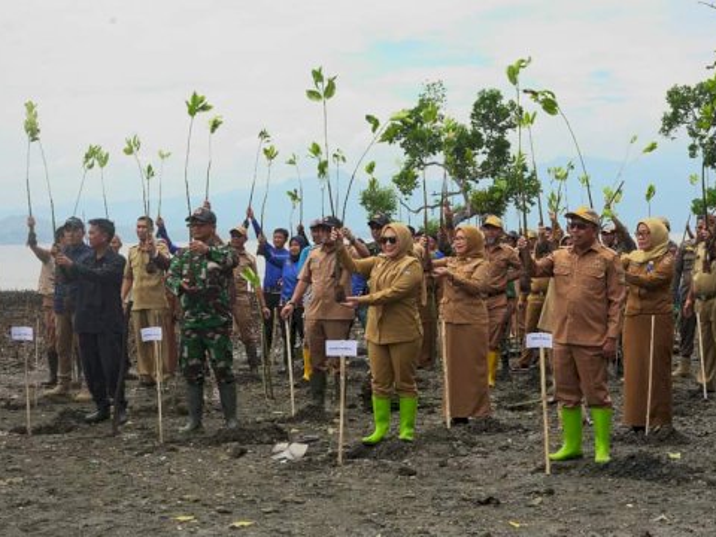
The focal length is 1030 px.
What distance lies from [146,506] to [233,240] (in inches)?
250

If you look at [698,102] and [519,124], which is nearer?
[519,124]

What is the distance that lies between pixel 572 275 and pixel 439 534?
2.68m

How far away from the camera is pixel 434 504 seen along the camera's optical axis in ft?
22.3

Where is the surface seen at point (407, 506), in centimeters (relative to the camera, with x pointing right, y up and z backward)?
(33, -157, -679)

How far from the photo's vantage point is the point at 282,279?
14469mm

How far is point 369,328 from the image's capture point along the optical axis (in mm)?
8800

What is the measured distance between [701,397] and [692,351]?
3.79m

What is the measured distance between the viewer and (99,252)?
1063 centimetres

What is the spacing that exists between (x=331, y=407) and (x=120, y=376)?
2.39 m

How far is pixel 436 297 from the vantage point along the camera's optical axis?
48.1ft

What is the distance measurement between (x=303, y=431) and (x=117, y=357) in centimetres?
217

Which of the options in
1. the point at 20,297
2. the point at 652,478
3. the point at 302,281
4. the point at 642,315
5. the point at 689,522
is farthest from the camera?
the point at 20,297

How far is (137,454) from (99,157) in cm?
287

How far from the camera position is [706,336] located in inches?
464

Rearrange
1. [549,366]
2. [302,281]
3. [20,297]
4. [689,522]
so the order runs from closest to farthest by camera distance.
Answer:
1. [689,522]
2. [302,281]
3. [549,366]
4. [20,297]

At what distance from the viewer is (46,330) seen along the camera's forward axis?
13273 mm

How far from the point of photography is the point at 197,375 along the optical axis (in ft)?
30.8

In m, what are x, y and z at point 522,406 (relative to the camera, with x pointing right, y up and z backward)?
(1.76, -1.47, -10.92)

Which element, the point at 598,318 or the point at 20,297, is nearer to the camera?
the point at 598,318

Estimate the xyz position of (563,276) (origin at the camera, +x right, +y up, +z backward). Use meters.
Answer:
(1.61, -0.06, -8.03)

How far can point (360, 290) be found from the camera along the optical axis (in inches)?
595

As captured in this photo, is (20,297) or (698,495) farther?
(20,297)
